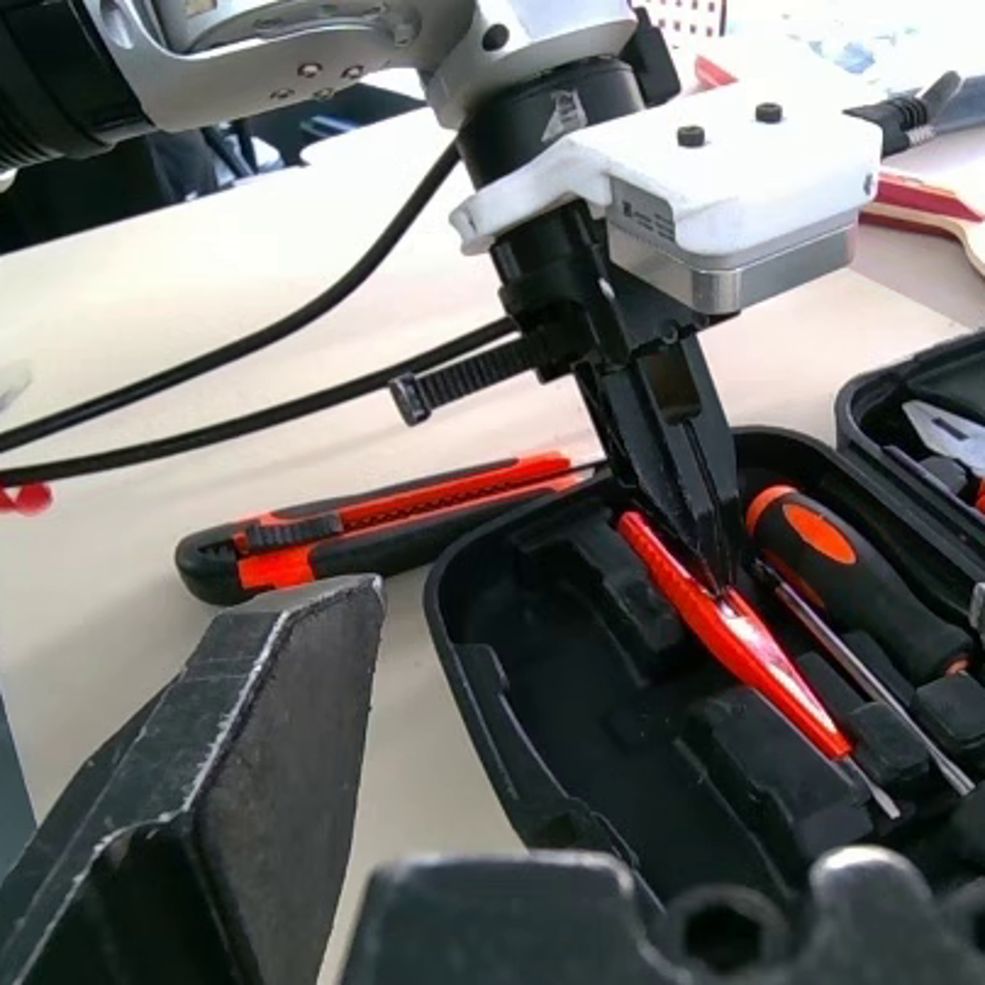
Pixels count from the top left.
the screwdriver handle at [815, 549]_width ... 0.022 m.
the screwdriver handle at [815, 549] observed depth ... 0.268 m.
